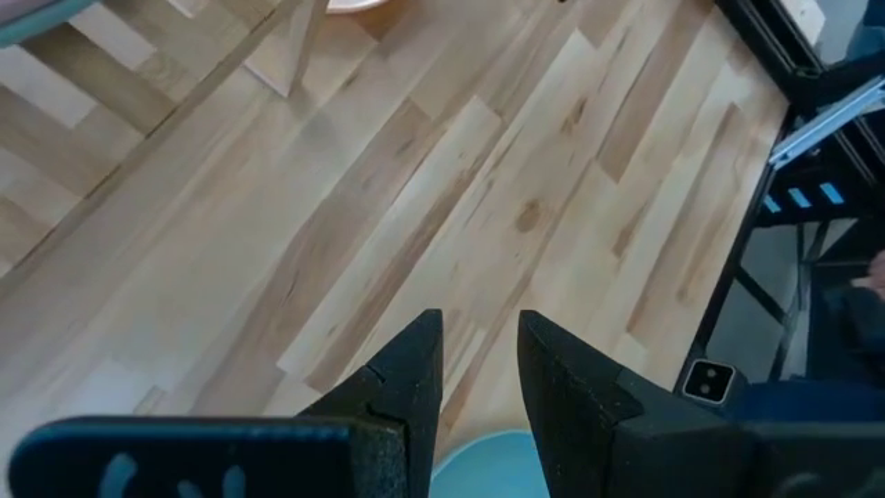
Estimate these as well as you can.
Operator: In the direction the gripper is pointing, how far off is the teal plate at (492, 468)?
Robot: 19.9 cm ahead.
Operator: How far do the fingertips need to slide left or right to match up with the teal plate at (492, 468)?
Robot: Looks like 3.0 cm to the right.
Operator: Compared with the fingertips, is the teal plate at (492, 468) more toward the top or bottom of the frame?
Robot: The teal plate at (492, 468) is nearer the bottom of the frame than the fingertips.
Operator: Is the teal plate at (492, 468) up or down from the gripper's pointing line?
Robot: Go down.
